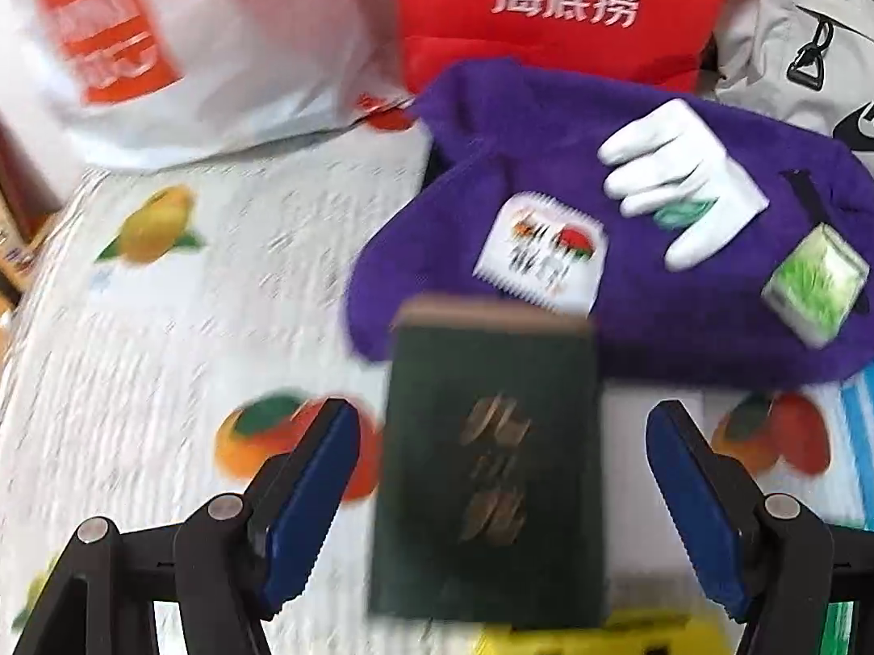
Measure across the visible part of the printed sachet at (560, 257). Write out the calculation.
Physical size ≈ 6.6 cm
Edges: (489, 230), (602, 273)
Size in the image = sqrt((602 - 489)^2 + (273 - 230)^2) = 121 px
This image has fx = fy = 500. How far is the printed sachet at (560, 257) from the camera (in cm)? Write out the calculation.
Distance from the camera = focal length * physical size / size in the image = 500 * 6.6 / 121 = 27.3 cm
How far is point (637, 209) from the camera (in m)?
0.29
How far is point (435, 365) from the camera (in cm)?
17.1
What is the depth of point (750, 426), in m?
0.23
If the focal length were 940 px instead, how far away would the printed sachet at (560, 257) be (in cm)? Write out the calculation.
Distance from the camera = focal length * physical size / size in the image = 940 * 6.6 / 121 = 51.3 cm
